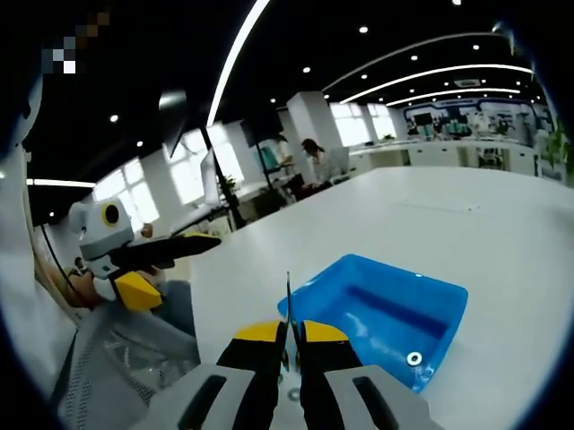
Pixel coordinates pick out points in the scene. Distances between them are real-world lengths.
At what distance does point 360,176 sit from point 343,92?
468.8cm

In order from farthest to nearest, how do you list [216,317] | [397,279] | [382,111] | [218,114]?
1. [382,111]
2. [218,114]
3. [216,317]
4. [397,279]

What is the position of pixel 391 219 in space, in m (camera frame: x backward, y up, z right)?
(-0.407, 0.028, 0.245)

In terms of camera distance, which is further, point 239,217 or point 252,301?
point 239,217

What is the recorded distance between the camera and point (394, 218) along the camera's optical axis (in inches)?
15.92

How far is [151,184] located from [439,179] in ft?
15.044

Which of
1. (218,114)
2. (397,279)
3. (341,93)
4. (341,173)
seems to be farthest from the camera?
(341,93)

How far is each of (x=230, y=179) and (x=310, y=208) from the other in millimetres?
2630

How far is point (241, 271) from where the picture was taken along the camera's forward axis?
406mm

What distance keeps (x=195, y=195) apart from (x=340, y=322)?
4.251 metres

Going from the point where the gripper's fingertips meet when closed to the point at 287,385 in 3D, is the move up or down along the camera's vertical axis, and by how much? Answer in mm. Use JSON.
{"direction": "down", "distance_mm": 95}

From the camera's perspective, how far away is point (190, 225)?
0.666 metres

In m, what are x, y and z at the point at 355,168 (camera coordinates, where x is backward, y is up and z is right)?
(-3.123, 1.111, 1.192)

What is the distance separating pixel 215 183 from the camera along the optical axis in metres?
0.712

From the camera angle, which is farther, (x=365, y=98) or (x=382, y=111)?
(x=382, y=111)

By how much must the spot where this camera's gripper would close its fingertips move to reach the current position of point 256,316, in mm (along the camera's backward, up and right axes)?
(-134, -67, -52)

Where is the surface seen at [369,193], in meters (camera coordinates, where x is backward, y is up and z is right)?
(-0.635, 0.134, 0.294)

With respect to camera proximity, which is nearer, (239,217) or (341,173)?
(239,217)

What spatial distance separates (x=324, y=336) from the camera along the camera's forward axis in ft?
0.262

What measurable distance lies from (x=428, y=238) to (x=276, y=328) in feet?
1.083

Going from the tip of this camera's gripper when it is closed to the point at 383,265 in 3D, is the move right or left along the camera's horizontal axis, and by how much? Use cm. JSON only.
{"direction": "right", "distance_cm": 10.4}

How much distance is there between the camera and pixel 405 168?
2.812 ft

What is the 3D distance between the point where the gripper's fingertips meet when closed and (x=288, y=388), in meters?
0.098

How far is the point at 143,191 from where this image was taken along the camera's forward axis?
10.464ft

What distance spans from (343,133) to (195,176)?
411.1 centimetres

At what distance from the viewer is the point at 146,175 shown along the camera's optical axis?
316.0 cm

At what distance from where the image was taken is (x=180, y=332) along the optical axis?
226 millimetres
